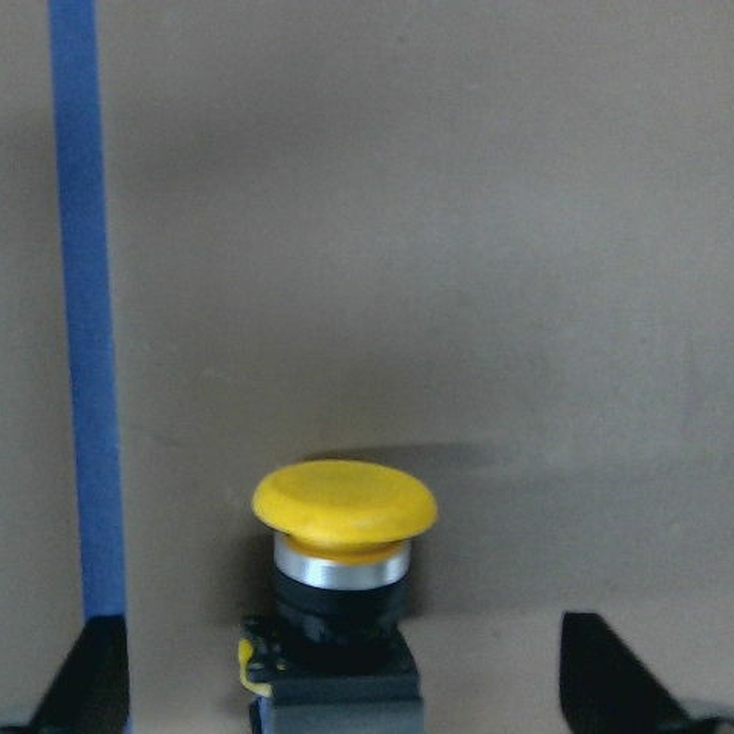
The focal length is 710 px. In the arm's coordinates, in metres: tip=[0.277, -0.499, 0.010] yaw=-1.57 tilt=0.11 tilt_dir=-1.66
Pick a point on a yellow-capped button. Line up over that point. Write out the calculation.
Yellow-capped button: pixel (341, 508)
Where the gripper would land: (347, 623)
Error right in the image ≈ -0.004 m
Error up in the image ≈ 0.032 m
Image right, in the arm's axes = (cos(yaw), sin(yaw)) = (cos(-1.57), sin(-1.57)) = (0.001, -1.000)
Image up, in the arm's axes = (-sin(yaw), cos(yaw)) = (1.000, 0.001)
Move = error right · image right + error up · image up = -0.004 · (0.001, -1.000) + 0.032 · (1.000, 0.001) = (0.032, 0.004) m
Goal = tip + move = (0.277, -0.499) + (0.032, 0.004) = (0.309, -0.495) m
Distance to move = √(0.032² + 0.004²) = 0.032 m
Lined up before the move (within 0.02 m)? 0.032 ≥ 0.02, so no
